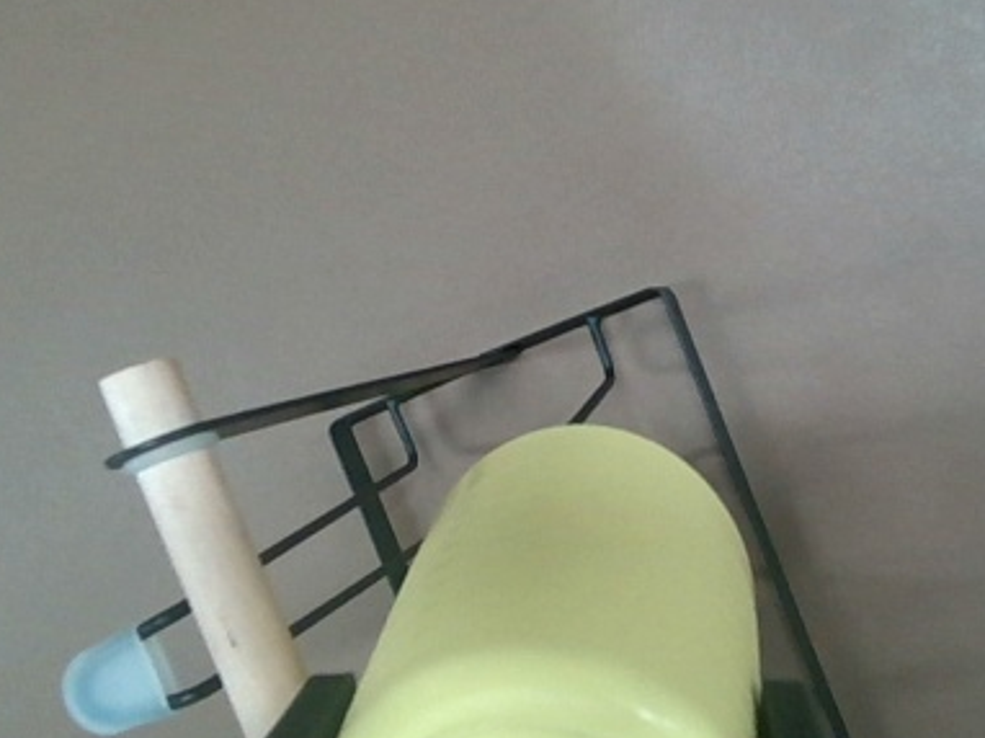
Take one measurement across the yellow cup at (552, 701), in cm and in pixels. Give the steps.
Actual size ≈ 5.3 cm
Opposite edges: (354, 701), (756, 701)
Size in pixels = 756 − 354 = 402 px
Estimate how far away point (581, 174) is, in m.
0.338
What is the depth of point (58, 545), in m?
0.407
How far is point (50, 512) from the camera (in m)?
0.407
